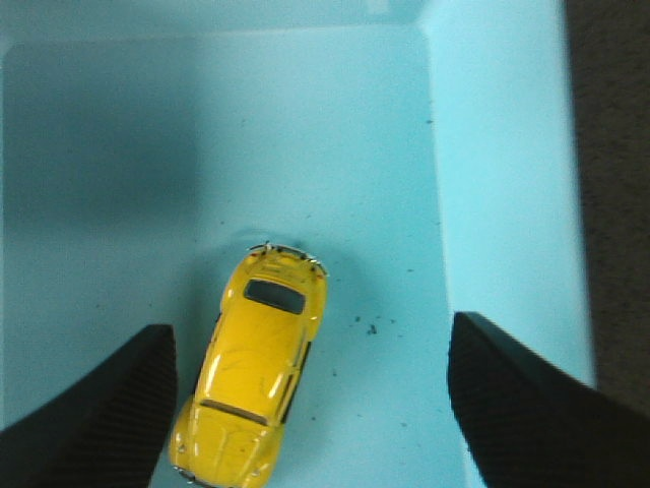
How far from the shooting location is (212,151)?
25.3 centimetres

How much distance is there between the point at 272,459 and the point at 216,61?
0.192 m

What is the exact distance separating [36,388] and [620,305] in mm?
292

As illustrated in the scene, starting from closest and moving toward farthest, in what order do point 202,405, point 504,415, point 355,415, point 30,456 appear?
point 30,456
point 504,415
point 202,405
point 355,415

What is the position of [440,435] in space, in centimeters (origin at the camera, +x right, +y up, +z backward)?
(5.5, -10.4, -24.3)

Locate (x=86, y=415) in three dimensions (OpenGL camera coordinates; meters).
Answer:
(-0.035, -0.028, -0.073)

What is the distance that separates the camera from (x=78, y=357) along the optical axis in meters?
0.237

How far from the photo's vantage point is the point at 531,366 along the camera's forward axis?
84 mm

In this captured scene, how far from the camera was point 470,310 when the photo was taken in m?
0.253

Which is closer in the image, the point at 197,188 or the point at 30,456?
the point at 30,456

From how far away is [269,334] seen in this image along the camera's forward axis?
0.208 m

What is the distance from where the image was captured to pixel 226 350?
8.10 inches

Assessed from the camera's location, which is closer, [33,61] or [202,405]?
[202,405]

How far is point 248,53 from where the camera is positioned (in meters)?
0.259

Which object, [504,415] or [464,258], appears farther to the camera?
[464,258]

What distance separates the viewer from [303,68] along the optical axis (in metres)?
0.260

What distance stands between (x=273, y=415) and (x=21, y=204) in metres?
0.158

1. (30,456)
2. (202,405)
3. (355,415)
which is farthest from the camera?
(355,415)

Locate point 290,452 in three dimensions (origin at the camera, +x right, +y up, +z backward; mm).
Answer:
(-17, -110, -239)

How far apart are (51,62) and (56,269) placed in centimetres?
10.4

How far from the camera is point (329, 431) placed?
0.789 ft

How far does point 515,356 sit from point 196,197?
193mm

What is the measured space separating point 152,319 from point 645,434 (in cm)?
21.7
